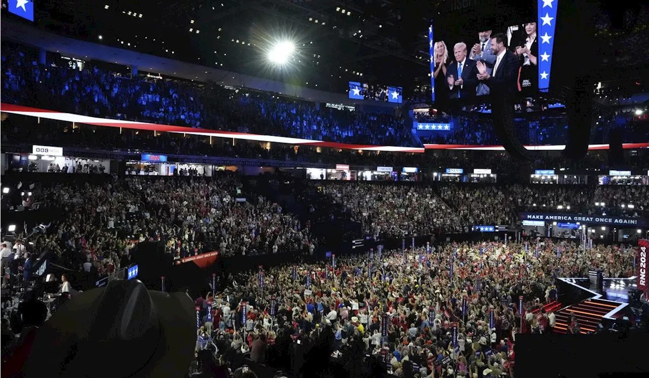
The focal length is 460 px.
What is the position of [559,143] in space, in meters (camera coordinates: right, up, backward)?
(22.10, 4.32, -43.31)

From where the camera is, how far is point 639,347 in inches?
159

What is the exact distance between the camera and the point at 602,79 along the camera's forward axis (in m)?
11.9

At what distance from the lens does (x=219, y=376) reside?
4000 millimetres

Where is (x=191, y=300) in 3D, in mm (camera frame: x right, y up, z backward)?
(-648, -544, -2242)

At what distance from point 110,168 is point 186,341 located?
97.6ft

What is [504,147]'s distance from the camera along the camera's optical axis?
469 inches

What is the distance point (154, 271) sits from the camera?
13938mm

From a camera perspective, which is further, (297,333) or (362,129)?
(362,129)

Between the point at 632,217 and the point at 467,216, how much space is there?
12.5 metres

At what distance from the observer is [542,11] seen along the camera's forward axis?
9430 millimetres

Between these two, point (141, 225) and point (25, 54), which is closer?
point (141, 225)

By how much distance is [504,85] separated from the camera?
437 inches

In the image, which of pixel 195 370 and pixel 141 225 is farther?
pixel 141 225

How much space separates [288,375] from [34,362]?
4.08m

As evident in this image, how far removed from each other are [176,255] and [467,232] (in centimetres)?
2667

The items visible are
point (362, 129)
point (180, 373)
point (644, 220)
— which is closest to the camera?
point (180, 373)

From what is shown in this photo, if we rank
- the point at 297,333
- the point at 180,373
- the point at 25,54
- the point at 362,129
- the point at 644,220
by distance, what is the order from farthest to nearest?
the point at 362,129, the point at 644,220, the point at 25,54, the point at 297,333, the point at 180,373

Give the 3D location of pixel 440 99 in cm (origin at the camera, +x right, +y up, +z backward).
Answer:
(317, 245, -1255)

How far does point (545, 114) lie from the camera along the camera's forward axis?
13.4 meters

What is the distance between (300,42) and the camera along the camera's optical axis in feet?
97.6

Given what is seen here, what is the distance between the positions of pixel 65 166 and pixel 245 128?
12.0 metres

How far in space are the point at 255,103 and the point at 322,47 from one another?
657cm
